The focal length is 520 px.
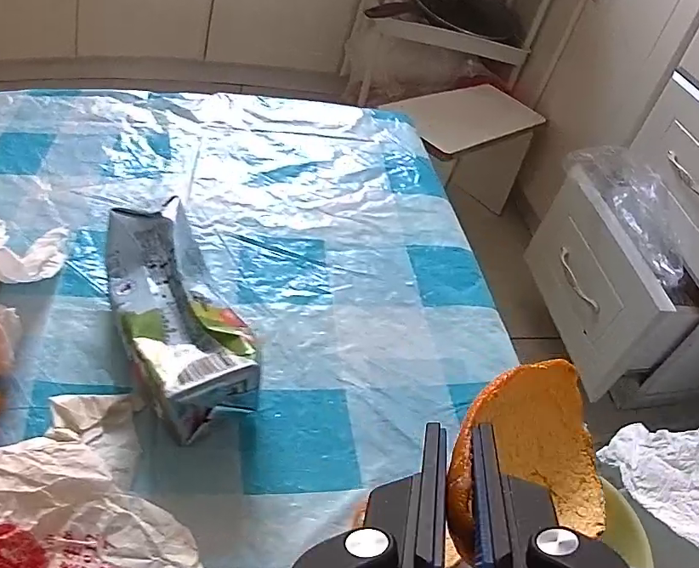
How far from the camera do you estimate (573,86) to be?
3.054 ft

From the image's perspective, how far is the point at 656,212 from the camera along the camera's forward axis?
670 millimetres

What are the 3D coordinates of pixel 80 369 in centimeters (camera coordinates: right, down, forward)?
(-13.9, 4.1, 24.0)

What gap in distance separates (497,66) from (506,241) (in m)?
0.421

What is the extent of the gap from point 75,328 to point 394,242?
210 mm

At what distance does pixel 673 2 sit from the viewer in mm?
650

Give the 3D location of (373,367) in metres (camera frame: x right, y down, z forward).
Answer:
(0.012, 0.044, 0.276)

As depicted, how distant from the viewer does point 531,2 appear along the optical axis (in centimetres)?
105.5

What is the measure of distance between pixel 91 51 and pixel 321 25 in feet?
2.015

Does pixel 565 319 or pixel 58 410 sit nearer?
pixel 58 410

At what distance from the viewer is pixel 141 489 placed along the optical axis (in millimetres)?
205

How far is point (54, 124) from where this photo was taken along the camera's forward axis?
0.372 meters

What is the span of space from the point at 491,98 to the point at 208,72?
28.87 inches

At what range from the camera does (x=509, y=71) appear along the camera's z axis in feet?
3.680

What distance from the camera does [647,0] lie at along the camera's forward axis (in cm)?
70.9

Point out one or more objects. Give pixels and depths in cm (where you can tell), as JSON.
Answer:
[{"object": "white stool", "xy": [478, 128], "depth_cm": 89.0}, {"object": "blue checked table", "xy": [333, 298], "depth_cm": 30.7}, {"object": "flattened milk carton", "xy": [172, 315], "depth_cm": 23.1}, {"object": "printed paper wrapper", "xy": [27, 554]}, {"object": "yellow bin", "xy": [627, 524], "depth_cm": 40.9}, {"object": "plastic bag", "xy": [644, 207], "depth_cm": 67.4}]

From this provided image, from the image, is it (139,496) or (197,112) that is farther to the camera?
(197,112)

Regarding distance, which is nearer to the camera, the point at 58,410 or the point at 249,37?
the point at 58,410
